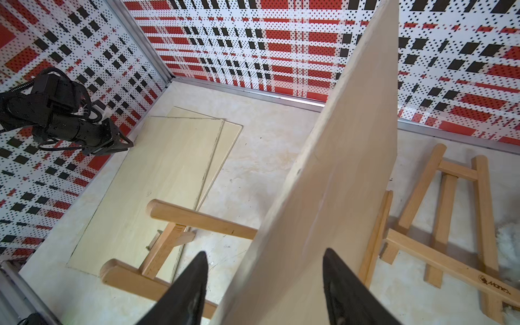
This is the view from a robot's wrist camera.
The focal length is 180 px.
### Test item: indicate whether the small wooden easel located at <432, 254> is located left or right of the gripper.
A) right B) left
A)

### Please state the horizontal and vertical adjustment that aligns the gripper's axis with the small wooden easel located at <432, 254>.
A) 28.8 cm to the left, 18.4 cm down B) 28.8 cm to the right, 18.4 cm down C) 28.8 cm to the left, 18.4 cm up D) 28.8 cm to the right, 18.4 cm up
B)

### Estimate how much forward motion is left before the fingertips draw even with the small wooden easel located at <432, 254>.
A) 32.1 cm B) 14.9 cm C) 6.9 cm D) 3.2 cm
B)

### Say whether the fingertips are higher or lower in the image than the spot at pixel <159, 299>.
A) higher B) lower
A)

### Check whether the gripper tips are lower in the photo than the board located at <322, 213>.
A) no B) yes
B)

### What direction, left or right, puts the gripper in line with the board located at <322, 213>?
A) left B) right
B)

